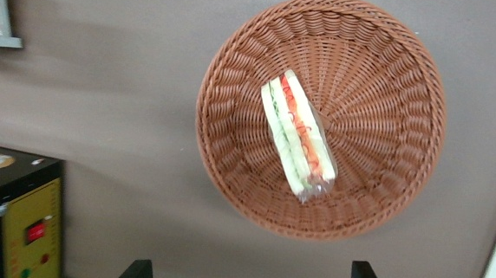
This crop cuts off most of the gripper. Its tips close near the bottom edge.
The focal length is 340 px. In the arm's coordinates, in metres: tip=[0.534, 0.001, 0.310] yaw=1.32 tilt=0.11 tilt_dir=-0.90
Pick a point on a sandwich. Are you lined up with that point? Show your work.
Sandwich: at (296, 139)
Going straight down, the gripper lands at: (280, 159)
Error right in the image ≈ 0.018 m
Error up in the image ≈ 0.020 m
Image right, in the arm's axes = (cos(yaw), sin(yaw)) = (cos(1.32), sin(1.32)) = (0.248, 0.969)
Image up, in the arm's axes = (-sin(yaw), cos(yaw)) = (-0.969, 0.248)
Move = error right × image right + error up × image up = 0.018 × (0.248, 0.969) + 0.020 × (-0.969, 0.248) = (-0.015, 0.022) m
Target = tip + move = (0.534, 0.001) + (-0.015, 0.022) = (0.519, 0.023) m
Distance to move = √((-0.015)² + 0.022²) = 0.027 m
Lined up (within 0.02 m)? 0.027 ≥ 0.02, so no
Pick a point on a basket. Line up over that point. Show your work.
Basket: at (381, 59)
Going straight down, the gripper lands at: (280, 159)
Error right in the image ≈ 0.120 m
Error up in the image ≈ 0.104 m
Image right, in the arm's axes = (cos(yaw), sin(yaw)) = (cos(1.32), sin(1.32)) = (0.248, 0.969)
Image up, in the arm's axes = (-sin(yaw), cos(yaw)) = (-0.969, 0.248)
Move = error right × image right + error up × image up = 0.120 × (0.248, 0.969) + 0.104 × (-0.969, 0.248) = (-0.071, 0.142) m
Target = tip + move = (0.534, 0.001) + (-0.071, 0.142) = (0.463, 0.143) m
Distance to move = √((-0.071)² + 0.142²) = 0.159 m
Lined up already (within 0.02 m)? 0.159 ≥ 0.02, so no
